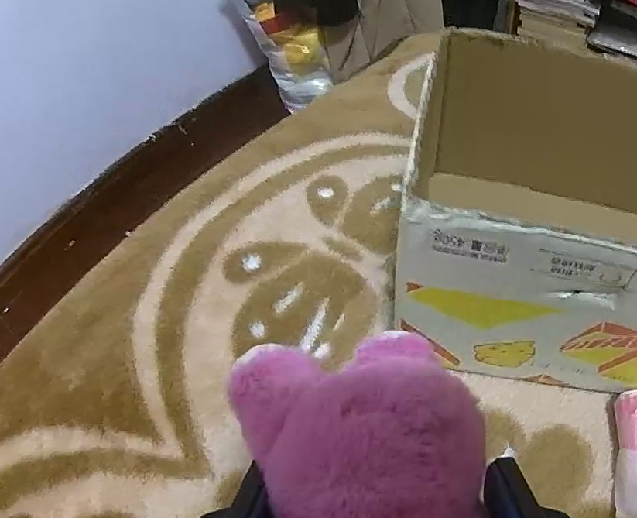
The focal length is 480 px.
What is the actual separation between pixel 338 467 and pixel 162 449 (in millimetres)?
164

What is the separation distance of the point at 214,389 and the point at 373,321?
0.091 m

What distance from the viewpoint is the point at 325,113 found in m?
0.419

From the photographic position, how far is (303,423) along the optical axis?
101 mm

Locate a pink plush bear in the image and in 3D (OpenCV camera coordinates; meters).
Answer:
(361, 415), at (0.009, 0.033, 0.096)

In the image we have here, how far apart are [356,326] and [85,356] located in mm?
163

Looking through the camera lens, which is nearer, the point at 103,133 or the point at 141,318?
the point at 141,318

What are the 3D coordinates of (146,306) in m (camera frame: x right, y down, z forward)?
(-0.106, 0.025, 0.280)

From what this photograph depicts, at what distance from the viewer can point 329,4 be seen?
0.973 meters

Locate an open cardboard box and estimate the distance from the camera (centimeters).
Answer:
[624,307], 14.9 centimeters

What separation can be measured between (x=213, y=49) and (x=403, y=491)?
121.9cm

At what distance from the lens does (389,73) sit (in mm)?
475

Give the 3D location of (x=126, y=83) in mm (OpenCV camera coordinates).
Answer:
(-438, -410, 974)

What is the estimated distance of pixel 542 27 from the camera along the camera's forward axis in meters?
0.952

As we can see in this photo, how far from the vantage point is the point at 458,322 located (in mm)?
187

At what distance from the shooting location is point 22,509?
0.648 feet

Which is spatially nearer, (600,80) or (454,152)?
(600,80)

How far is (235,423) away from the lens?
225 mm

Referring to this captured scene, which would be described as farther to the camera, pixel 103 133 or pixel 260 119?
pixel 260 119
